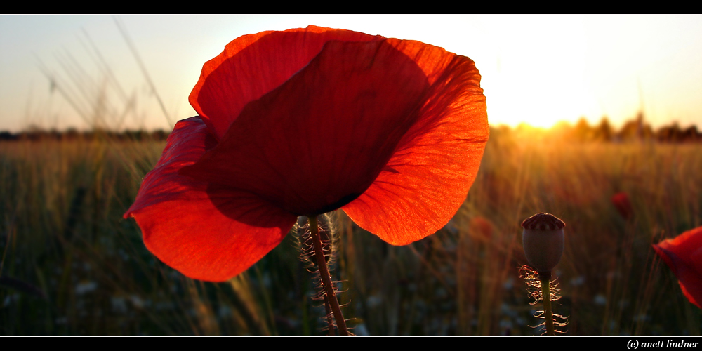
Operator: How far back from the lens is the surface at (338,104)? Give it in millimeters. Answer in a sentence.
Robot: The surface at (338,104) sits about 131 millimetres away.
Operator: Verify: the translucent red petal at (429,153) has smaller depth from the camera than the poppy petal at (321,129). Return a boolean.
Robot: False
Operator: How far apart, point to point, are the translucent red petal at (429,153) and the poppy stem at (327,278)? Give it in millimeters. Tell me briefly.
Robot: Roughly 38 millimetres in a straight line.
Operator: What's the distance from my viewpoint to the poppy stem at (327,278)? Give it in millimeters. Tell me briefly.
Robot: Approximately 141 millimetres.
